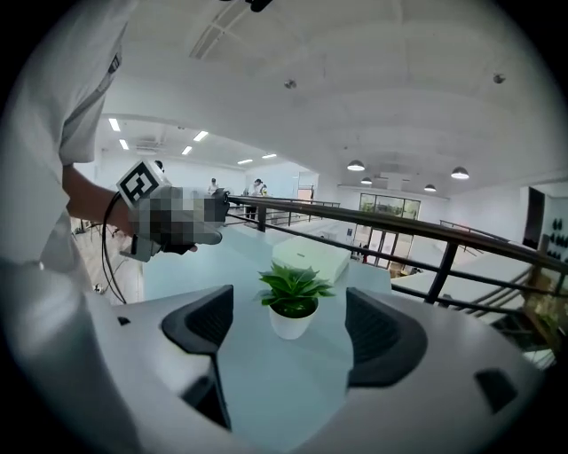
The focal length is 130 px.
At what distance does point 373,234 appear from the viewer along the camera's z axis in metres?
7.04

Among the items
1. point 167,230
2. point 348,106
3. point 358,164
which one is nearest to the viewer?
point 167,230

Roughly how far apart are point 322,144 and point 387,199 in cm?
455.2

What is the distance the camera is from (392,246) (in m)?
6.44

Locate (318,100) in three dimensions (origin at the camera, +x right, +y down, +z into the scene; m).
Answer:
(0.762, -3.132, 2.651)

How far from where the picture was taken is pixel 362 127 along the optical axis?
3239 millimetres

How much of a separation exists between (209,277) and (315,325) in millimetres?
398

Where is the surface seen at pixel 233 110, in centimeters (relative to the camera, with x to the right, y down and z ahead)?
(-104.0, -215.9, 199.6)

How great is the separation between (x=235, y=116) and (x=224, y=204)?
1985 millimetres

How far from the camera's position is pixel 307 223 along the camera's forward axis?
210.25 inches

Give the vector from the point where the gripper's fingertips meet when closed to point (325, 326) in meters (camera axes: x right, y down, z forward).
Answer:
(0.104, 0.218, 0.184)

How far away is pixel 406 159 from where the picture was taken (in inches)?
156.16

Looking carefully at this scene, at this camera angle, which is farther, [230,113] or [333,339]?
[230,113]

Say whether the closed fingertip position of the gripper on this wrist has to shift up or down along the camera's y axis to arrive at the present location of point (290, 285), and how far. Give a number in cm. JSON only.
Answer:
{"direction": "down", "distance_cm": 7.4}

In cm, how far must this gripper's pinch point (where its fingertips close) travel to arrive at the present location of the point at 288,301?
17.3

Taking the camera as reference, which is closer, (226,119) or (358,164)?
(226,119)

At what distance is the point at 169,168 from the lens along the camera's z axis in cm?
459.1

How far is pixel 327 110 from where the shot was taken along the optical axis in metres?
2.94

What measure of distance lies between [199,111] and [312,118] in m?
3.19

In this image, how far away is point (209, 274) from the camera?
45.3 cm

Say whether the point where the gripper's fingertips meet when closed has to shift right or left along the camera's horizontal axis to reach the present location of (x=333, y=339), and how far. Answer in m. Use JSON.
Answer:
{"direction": "right", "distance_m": 0.116}

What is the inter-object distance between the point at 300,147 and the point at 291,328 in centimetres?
431.7

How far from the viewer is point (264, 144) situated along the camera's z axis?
2.81 metres

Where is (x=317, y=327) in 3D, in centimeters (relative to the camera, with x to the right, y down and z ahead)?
(7.5, 27.1, 29.0)

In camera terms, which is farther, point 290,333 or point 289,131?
point 289,131

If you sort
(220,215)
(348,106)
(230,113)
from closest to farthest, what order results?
(220,215) < (230,113) < (348,106)

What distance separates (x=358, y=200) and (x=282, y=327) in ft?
25.93
